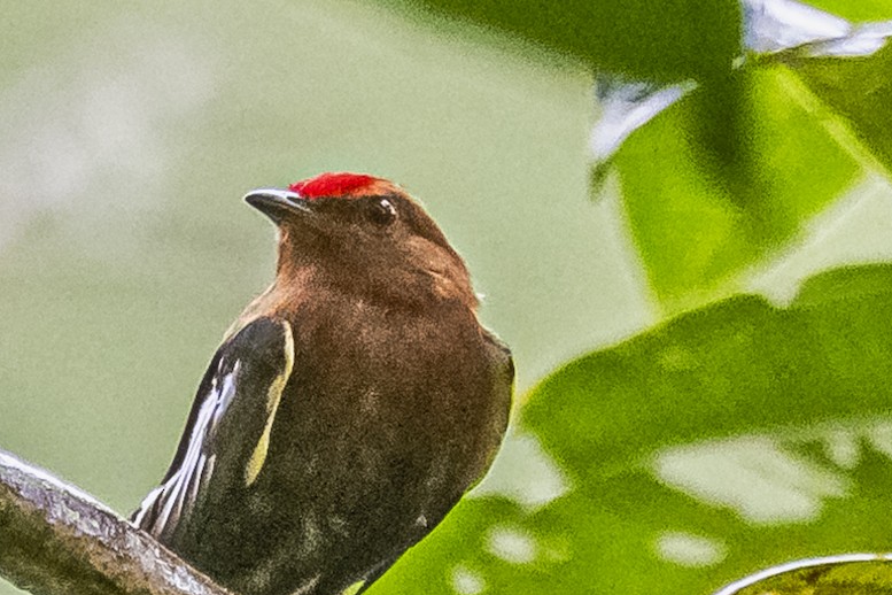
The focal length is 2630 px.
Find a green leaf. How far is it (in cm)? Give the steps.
Position in the image: (711, 209)
Opposite edges: (640, 254), (821, 126)
Span in pixels = √((821 - 640)² + (254 - 126)²) = 222 px
Real span ≈ 3.0 cm
Distance = focal length × real span / span in pixels = 2630 × 3.0 / 222 = 35.5 cm
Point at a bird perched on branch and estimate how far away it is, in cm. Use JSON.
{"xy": [332, 416], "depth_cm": 39.6}
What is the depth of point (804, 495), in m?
0.348
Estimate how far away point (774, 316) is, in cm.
34.3
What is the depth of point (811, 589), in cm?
32.7
